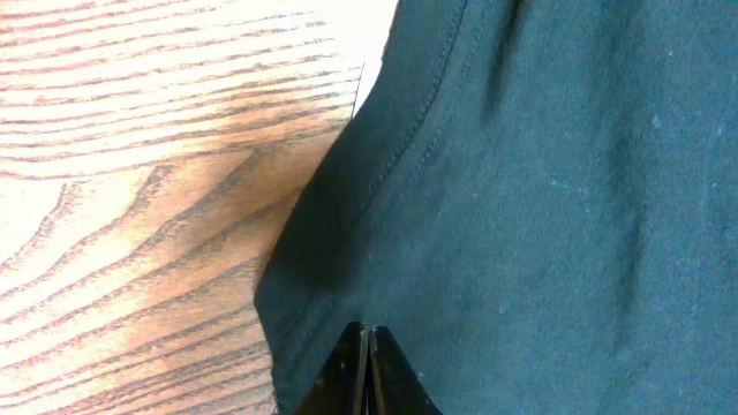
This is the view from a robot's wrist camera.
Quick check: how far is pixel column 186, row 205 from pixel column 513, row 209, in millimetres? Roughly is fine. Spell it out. One hundred fifteen millimetres.
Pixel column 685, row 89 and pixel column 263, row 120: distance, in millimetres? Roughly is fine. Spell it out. One hundred forty-six millimetres.
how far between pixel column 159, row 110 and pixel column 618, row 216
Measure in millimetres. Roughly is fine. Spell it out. One hundred sixty-six millimetres.
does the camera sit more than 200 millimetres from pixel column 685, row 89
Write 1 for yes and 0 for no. 0
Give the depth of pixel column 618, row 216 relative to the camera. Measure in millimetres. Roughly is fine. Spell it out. One hundred thirty-nine millimetres.
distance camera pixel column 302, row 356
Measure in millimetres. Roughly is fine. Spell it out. One hundred thirty-five millimetres.
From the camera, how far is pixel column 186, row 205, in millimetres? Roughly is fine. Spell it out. One hundred twenty-seven millimetres.
